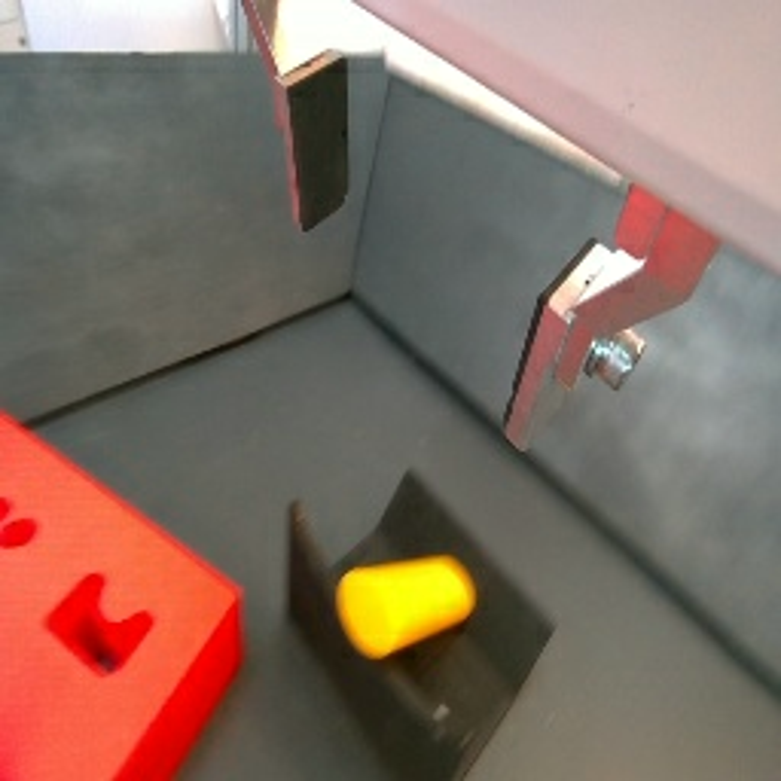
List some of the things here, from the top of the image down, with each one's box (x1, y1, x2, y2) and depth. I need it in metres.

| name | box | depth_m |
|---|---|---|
| red block | [0, 415, 241, 781] | 0.230 |
| black angled tray | [290, 473, 552, 781] | 0.207 |
| yellow plastic cylinder | [336, 555, 476, 659] | 0.215 |

